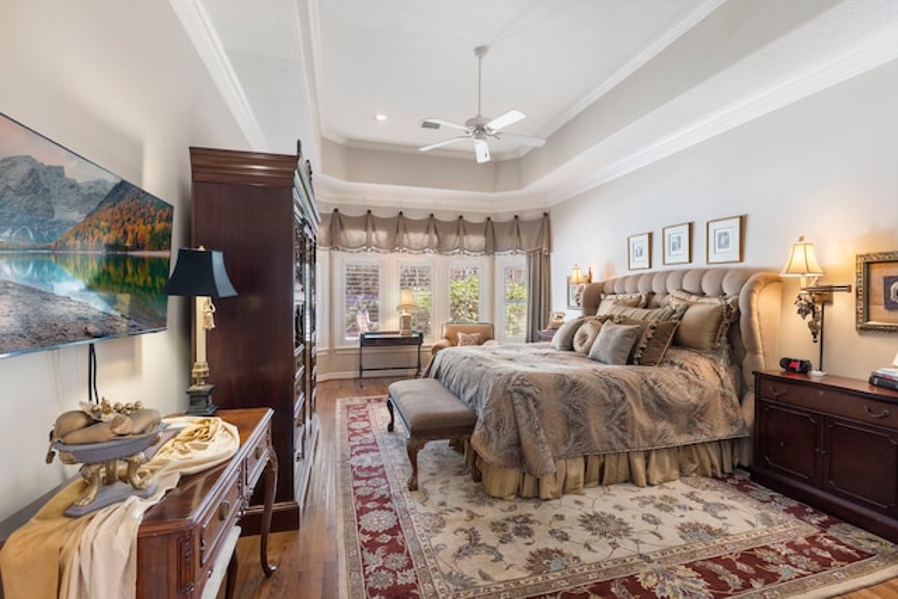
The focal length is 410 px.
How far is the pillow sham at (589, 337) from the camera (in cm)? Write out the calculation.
Opposite edges: (595, 318), (576, 353)
Physical size ≈ 35.7 cm
Size in the image = √((595 - 576)² + (353 - 318)²) = 40 px
Depth = focal length · physical size / size in the image = 410 · 35.7 / 40 = 365.9 cm
